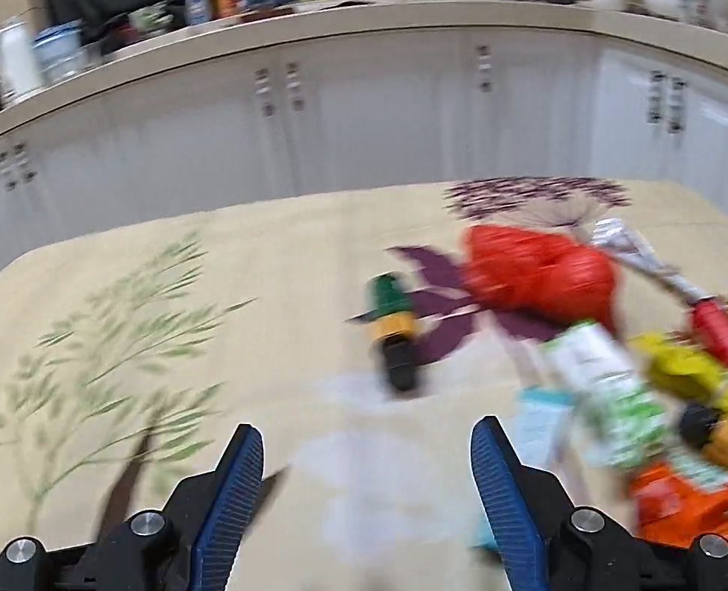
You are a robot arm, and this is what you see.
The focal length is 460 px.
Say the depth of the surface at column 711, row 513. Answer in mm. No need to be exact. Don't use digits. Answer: One hundred six millimetres.
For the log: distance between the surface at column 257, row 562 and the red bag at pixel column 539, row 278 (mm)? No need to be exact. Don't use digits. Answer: One hundred ninety-five millimetres.
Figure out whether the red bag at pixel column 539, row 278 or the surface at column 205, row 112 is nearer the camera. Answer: The red bag at pixel column 539, row 278.
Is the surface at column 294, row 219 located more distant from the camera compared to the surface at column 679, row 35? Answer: No.
